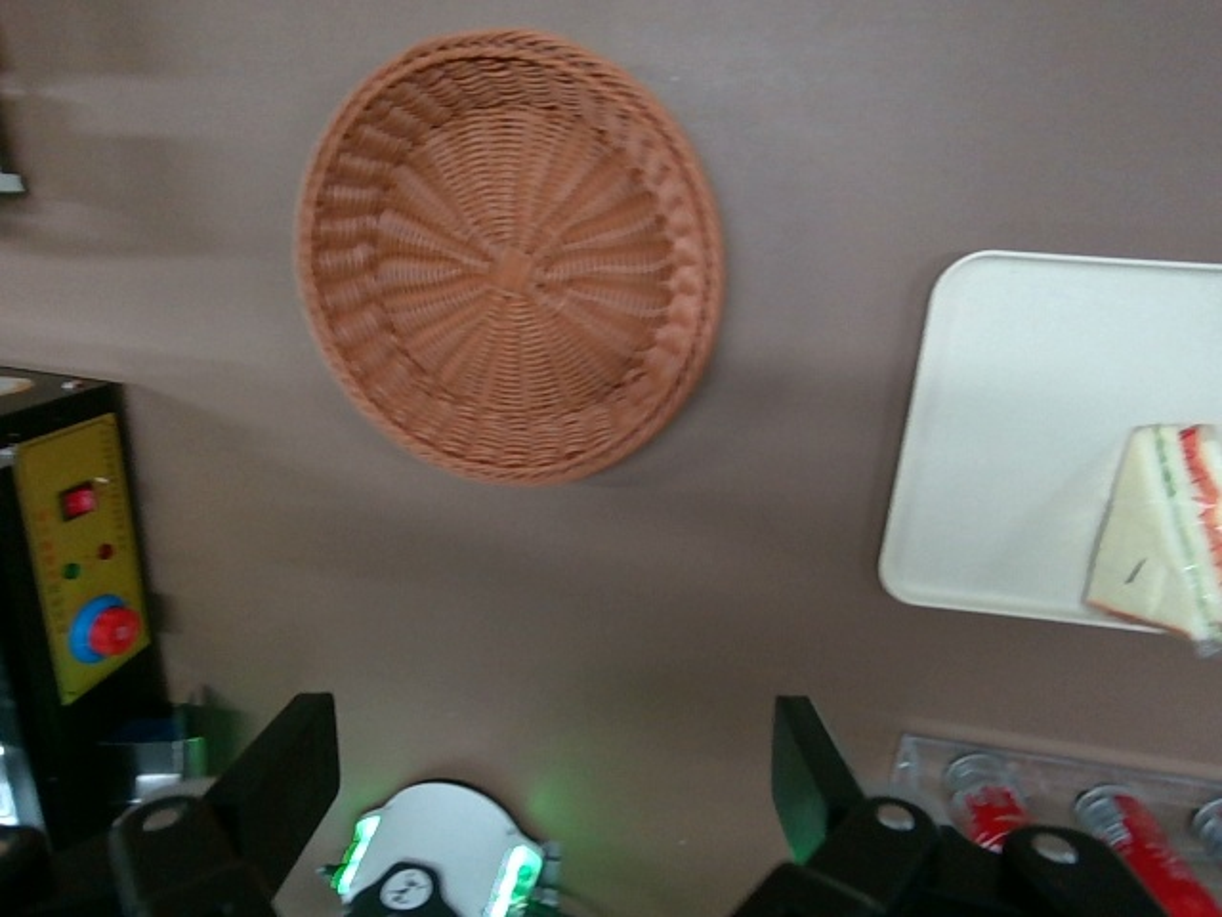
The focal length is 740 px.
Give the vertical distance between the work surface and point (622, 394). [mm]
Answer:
About 27 mm
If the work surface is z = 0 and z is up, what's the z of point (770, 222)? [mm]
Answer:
About 0 mm
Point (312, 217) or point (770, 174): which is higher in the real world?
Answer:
Point (312, 217)
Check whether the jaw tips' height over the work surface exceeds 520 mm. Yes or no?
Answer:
No
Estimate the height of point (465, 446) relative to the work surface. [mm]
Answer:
About 40 mm
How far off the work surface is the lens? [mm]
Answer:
About 543 mm
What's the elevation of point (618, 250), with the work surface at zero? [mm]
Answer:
About 15 mm
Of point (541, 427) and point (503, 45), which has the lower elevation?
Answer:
Point (541, 427)
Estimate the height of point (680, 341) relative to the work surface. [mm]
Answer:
About 42 mm
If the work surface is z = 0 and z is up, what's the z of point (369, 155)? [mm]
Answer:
About 33 mm
